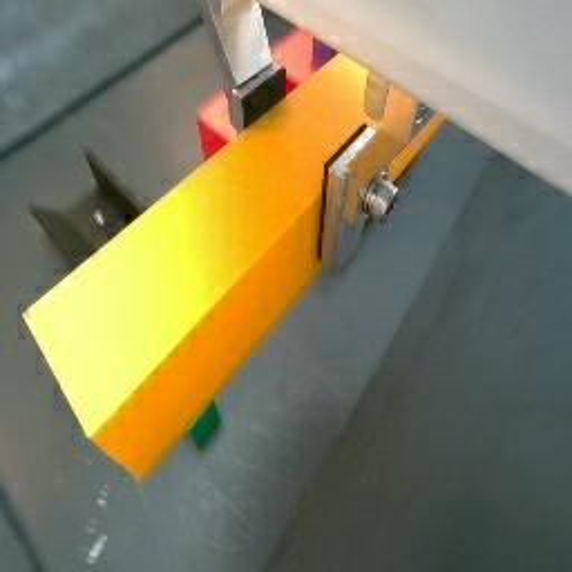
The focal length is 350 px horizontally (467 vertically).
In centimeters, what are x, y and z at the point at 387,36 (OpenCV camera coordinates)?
(2.1, -3.6, 6.6)

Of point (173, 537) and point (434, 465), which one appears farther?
point (173, 537)

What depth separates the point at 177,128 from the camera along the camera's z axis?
52.8cm

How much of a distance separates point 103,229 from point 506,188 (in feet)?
1.628

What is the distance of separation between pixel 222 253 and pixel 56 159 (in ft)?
1.656

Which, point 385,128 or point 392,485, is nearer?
point 385,128

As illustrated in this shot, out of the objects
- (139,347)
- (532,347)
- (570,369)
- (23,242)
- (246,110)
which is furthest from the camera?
(23,242)

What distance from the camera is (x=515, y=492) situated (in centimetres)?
24.1

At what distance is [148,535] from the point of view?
0.297 m

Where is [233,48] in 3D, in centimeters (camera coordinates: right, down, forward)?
(-1.8, -7.1, 13.7)

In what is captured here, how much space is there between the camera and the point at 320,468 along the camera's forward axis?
322mm

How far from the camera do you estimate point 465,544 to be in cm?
24.0

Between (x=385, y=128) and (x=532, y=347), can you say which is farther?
(x=532, y=347)

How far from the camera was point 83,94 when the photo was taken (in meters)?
0.552

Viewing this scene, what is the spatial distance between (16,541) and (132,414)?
0.297 m

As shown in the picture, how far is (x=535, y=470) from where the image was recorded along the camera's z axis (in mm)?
235

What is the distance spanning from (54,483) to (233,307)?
0.306 metres

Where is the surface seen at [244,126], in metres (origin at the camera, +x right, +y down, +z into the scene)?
(-0.015, -0.050, 0.145)

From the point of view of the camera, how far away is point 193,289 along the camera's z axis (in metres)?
0.105

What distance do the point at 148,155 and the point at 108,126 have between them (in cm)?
8.7

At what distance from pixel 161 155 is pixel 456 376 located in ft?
1.416

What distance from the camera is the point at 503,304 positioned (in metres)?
0.297

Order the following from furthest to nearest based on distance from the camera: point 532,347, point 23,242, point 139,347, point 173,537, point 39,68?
1. point 39,68
2. point 23,242
3. point 173,537
4. point 532,347
5. point 139,347
